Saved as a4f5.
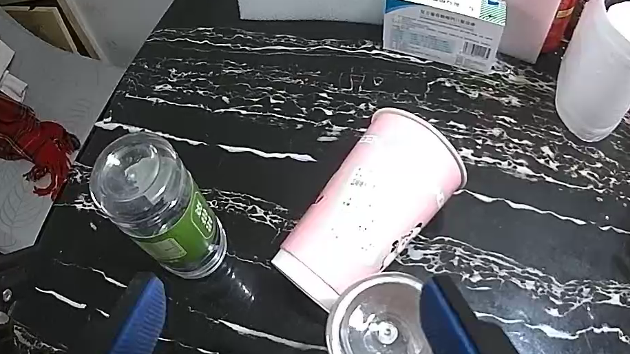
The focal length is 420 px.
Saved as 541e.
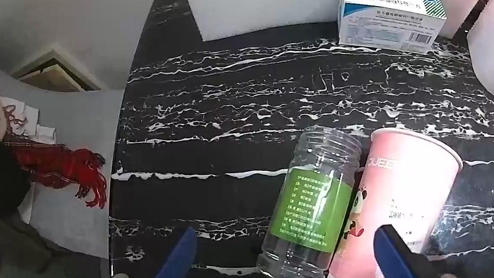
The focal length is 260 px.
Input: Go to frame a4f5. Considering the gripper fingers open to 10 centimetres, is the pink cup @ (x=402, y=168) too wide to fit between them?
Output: No.
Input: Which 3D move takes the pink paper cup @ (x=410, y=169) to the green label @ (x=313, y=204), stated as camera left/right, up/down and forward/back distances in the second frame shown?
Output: Left by 7.2 centimetres, down by 2.8 centimetres and forward by 2.1 centimetres.
